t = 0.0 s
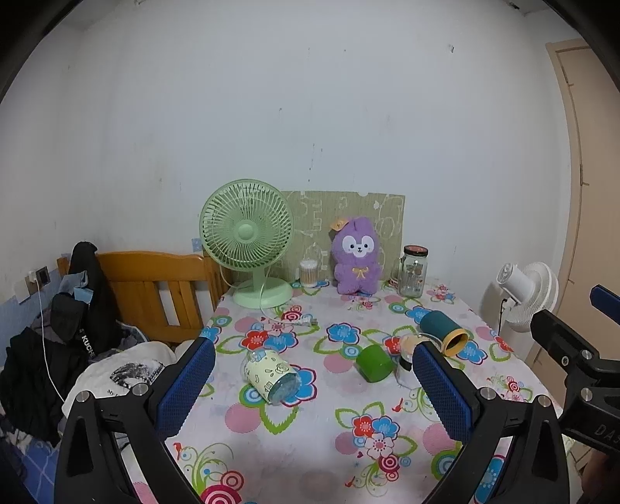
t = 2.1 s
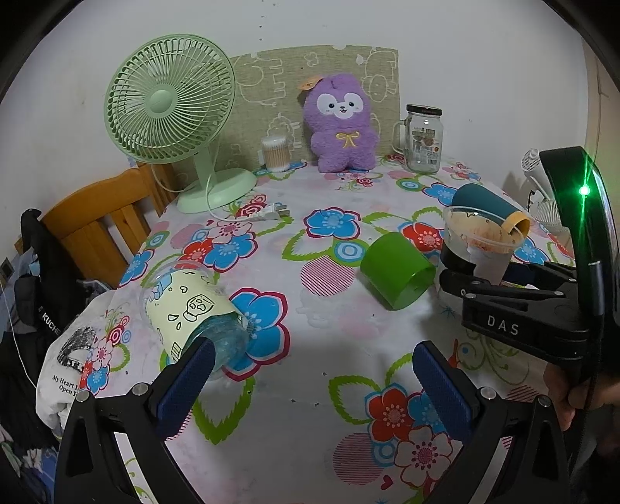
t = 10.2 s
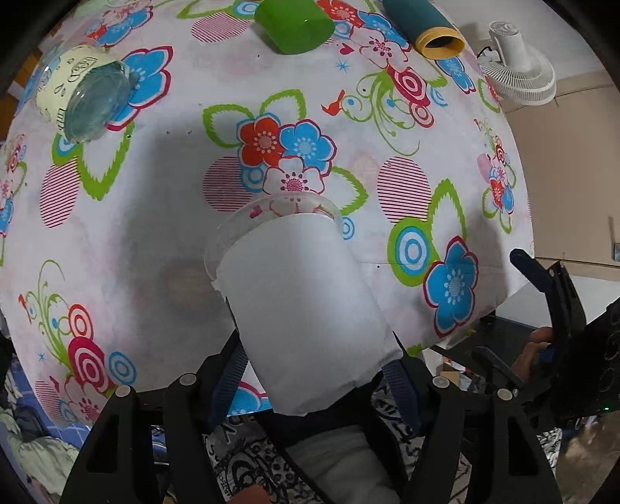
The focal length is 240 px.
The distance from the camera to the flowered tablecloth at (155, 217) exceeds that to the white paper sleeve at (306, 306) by 5 cm.
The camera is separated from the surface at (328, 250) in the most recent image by 9 cm.
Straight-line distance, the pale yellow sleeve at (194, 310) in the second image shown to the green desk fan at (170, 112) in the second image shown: 29 cm.
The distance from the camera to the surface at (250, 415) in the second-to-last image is 14 cm.
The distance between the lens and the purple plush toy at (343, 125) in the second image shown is 38 cm.
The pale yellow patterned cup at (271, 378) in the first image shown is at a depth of 31 cm.
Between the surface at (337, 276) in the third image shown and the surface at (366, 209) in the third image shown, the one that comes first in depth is the surface at (337, 276) in the third image shown.
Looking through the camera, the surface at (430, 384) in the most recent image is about 7 cm away.
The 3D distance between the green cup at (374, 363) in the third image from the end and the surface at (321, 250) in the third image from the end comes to 45 cm.
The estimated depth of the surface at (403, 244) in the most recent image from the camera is 18 cm.
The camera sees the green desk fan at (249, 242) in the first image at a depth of 50 cm.
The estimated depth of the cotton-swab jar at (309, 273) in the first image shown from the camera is 72 cm.
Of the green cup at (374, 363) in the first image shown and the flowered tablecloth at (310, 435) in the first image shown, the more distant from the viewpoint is the green cup.
